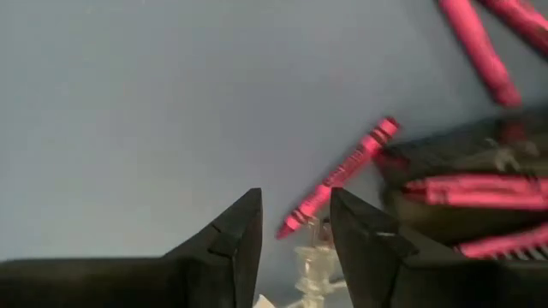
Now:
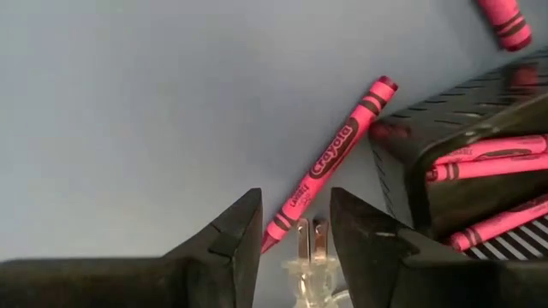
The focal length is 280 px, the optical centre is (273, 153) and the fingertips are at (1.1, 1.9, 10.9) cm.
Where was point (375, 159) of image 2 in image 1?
[379, 182]
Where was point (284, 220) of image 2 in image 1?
[300, 215]
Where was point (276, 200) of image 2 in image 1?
[293, 200]
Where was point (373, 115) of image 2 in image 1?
[380, 146]
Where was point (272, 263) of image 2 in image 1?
[286, 248]
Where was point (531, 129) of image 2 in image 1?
[515, 171]
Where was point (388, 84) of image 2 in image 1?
[393, 123]
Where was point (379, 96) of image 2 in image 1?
[385, 131]
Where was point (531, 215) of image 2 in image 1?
[514, 243]
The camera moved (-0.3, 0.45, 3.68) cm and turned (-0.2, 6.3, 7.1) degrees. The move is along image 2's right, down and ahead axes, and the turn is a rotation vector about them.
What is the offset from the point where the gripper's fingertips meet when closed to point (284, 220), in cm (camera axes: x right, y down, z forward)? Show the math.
Same point in image 1: (300, 215)
Lens distortion: small
With the camera's turn undone = (300, 215) rotated by (0.2, -6.3, -7.1) degrees = (277, 212)
Shift in y = 212 - 220 = -8 px, too small to triangulate
Depth by eye ~ 12.1 cm
Right of the camera = (x - centre x) * depth / focal length = (284 - 273) * 12.1 / 280 = 0.5 cm
Down from the camera = (y - centre y) * depth / focal length = (220 - 153) * 12.1 / 280 = 2.9 cm
From the fingertips = (right, down, depth) - fingertips = (0.5, 2.9, 12.1) - (1.1, 1.9, 10.9) = (-0.6, 1.0, 1.2) cm
If I closed now, would that point be between the fingertips? maybe
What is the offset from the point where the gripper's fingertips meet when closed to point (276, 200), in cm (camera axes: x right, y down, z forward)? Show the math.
Same point in image 1: (293, 200)
Lens distortion: small
With the camera's turn undone = (293, 200) rotated by (0.2, -6.3, -7.1) degrees = (268, 198)
Shift in x = 268 - 276 = -8 px, too small to triangulate
Depth by eye ~ 12.5 cm
Right of the camera = (x - centre x) * depth / focal length = (276 - 273) * 12.5 / 280 = 0.1 cm
Down from the camera = (y - centre y) * depth / focal length = (200 - 153) * 12.5 / 280 = 2.1 cm
From the fingertips = (right, down, depth) - fingertips = (0.1, 2.1, 12.5) - (1.1, 1.9, 10.9) = (-1.0, 0.2, 1.6) cm
If I closed now, would that point be between the fingertips? maybe
